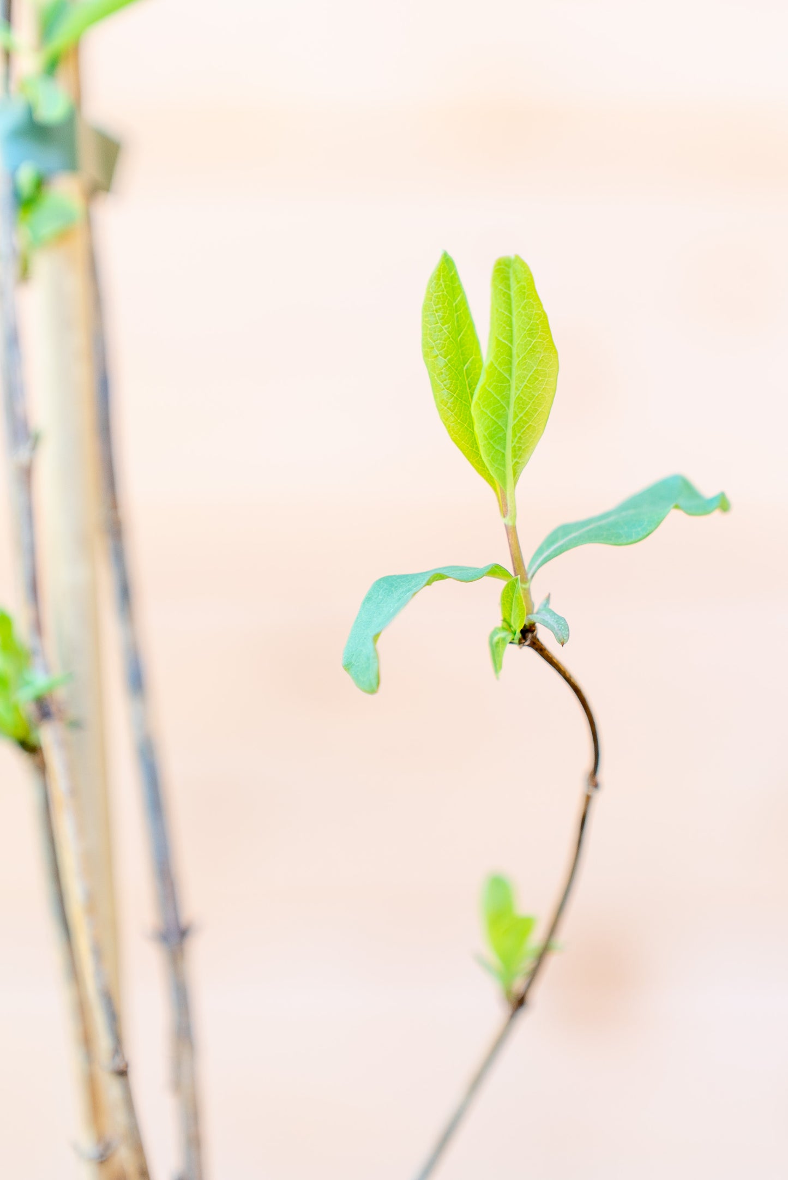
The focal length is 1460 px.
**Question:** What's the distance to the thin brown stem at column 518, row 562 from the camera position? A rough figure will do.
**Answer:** Around 22 centimetres.

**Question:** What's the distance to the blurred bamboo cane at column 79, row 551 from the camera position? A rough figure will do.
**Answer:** Around 28 centimetres.

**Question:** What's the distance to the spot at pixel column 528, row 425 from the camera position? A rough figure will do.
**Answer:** Around 23 centimetres.

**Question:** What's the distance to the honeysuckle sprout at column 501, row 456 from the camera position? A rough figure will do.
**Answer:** Around 23 centimetres.

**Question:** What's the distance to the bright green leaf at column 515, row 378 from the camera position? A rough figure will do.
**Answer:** Around 22 centimetres.

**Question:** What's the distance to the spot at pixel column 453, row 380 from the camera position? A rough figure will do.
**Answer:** Around 23 centimetres.

